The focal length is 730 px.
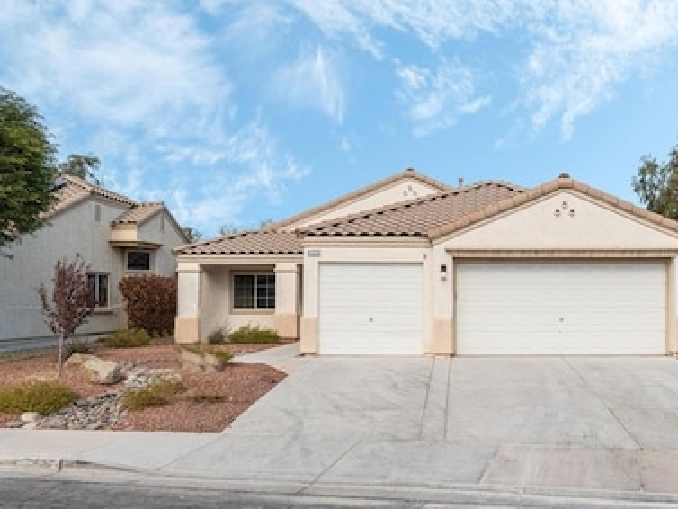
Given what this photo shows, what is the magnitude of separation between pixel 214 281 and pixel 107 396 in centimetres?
1071

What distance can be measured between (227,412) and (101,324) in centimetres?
1770

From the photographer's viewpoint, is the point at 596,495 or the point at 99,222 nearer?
the point at 596,495

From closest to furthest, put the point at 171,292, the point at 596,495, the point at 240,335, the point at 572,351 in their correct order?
1. the point at 596,495
2. the point at 572,351
3. the point at 240,335
4. the point at 171,292

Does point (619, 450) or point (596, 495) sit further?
point (619, 450)

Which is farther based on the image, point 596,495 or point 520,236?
point 520,236

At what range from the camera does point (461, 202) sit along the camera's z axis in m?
20.3

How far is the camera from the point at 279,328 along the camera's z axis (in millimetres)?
23737

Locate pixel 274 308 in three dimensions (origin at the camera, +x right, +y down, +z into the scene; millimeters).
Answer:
(-2091, 1767, 24537)

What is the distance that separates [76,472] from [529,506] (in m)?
5.47

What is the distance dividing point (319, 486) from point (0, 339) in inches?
759

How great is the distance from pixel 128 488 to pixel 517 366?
9.37 m

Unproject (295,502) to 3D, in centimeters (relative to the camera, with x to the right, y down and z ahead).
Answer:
(-44, 262, 791)

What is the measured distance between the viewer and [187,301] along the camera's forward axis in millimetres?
23402

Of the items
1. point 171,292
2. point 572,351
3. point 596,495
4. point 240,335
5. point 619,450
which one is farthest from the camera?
point 171,292

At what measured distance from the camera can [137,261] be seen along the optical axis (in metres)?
30.7

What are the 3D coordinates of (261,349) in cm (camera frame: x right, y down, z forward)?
(-208, 260, 2047)

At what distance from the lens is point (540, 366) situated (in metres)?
15.5

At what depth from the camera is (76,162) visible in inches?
1941

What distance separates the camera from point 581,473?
865 centimetres

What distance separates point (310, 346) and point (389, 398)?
4.64 metres

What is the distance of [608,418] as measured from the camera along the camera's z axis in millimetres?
11300

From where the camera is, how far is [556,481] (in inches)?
331
